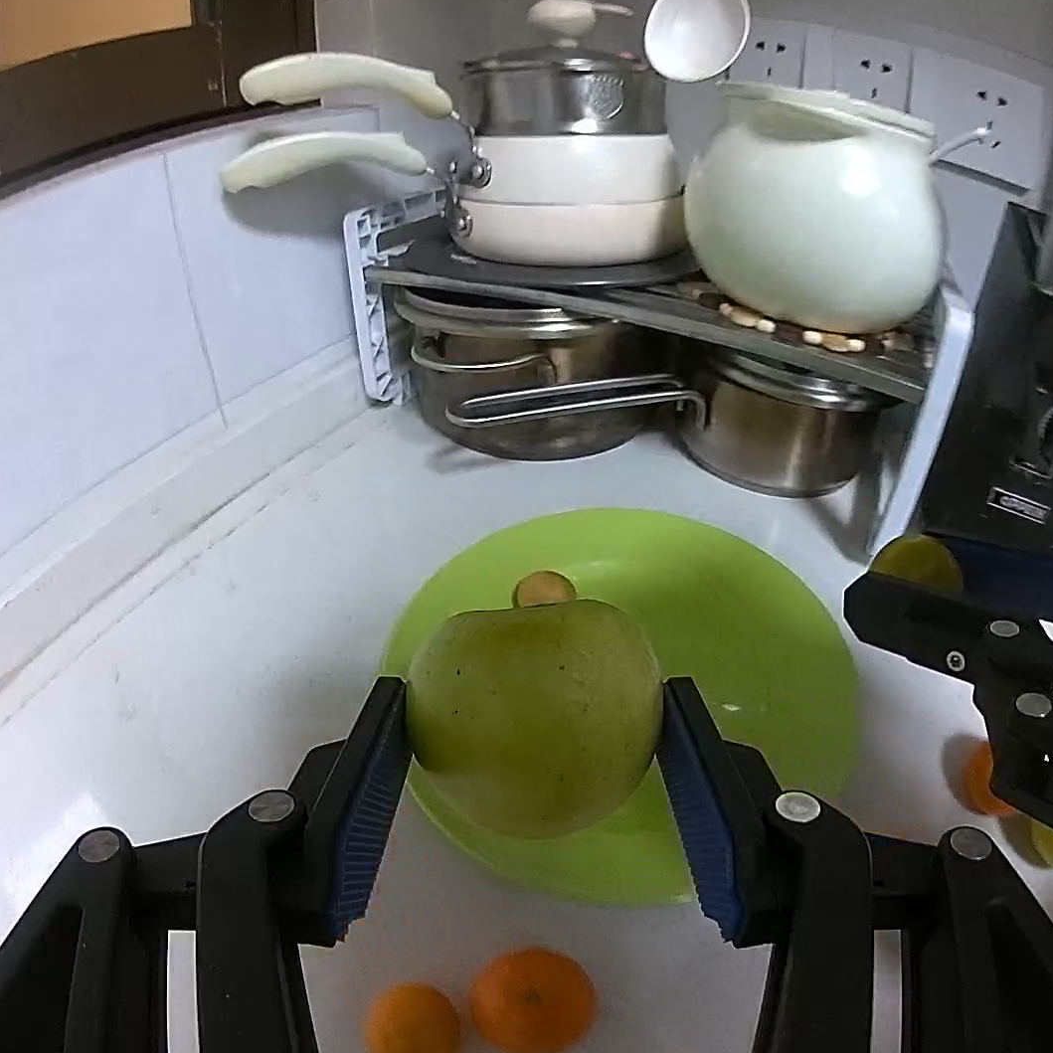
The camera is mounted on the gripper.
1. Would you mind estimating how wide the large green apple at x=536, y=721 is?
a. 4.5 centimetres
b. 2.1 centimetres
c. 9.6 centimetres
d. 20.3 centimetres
a
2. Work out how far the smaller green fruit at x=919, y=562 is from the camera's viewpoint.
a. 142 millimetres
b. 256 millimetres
a
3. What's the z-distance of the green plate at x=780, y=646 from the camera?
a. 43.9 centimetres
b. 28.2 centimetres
b
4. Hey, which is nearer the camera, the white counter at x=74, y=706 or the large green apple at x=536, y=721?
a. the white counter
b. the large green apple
b
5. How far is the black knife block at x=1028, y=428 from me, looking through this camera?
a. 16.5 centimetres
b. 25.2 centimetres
b
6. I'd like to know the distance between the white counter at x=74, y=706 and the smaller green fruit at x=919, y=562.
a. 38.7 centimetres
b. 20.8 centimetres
a
